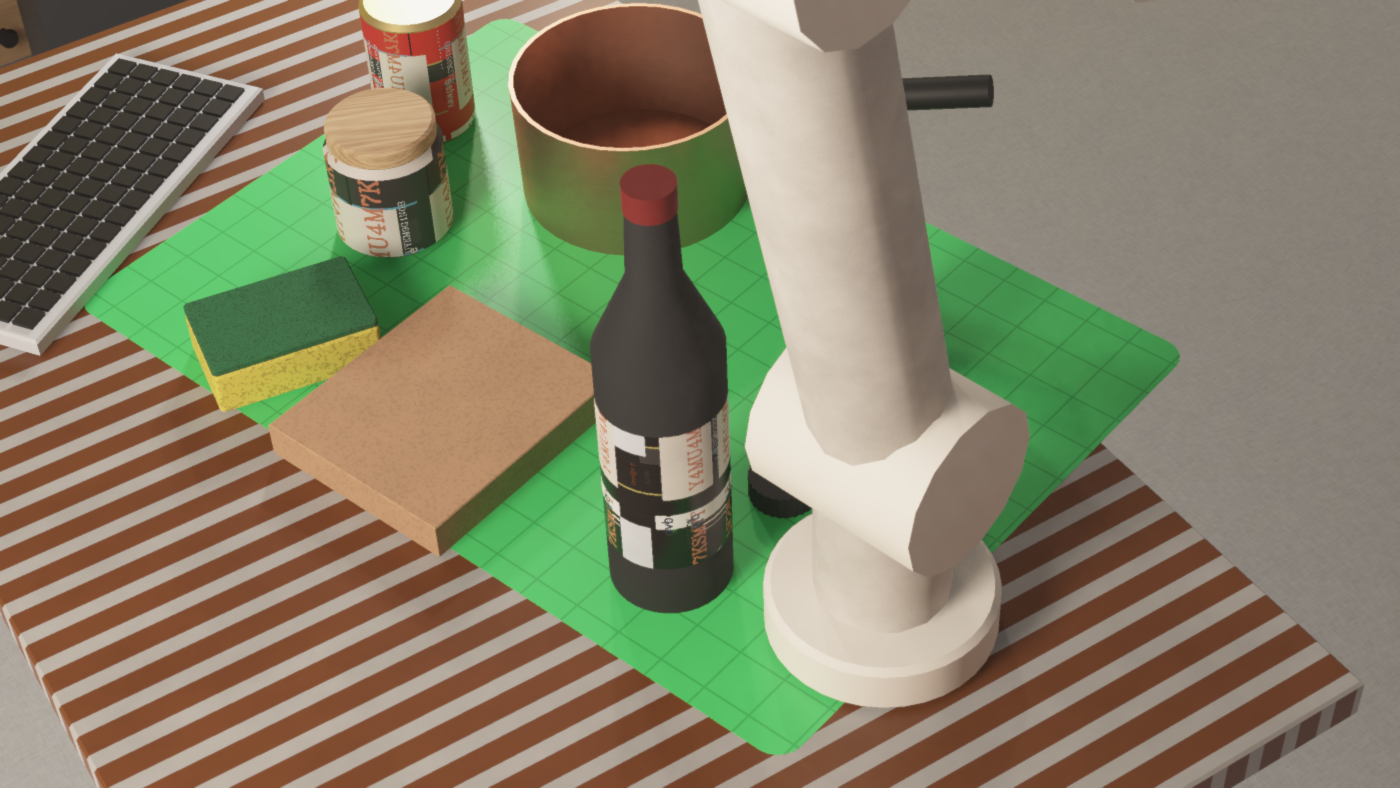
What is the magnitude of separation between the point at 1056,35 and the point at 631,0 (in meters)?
0.608

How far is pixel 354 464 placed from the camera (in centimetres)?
146.1

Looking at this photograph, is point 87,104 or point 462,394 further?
point 87,104

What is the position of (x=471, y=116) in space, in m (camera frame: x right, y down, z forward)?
(-0.169, -0.206, 1.736)

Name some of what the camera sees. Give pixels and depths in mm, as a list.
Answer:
- can (422, 56): 1667 mm
- pot (643, 103): 1743 mm

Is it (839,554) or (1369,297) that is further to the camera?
(1369,297)

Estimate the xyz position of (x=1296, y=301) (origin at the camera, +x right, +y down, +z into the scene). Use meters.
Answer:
(0.731, -0.113, 2.868)

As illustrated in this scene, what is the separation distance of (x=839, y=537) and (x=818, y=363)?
15.7 cm

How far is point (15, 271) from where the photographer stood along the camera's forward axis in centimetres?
161.7

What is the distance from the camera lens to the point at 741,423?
151.3cm

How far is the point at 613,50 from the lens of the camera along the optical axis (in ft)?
5.606

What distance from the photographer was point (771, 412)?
1268 millimetres

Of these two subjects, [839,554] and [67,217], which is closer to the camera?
[839,554]

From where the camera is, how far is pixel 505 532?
4.761 ft

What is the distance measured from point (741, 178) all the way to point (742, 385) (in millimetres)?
182

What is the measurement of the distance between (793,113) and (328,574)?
546mm

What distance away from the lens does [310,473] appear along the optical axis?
1.489 metres

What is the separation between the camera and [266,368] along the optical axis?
152.4cm
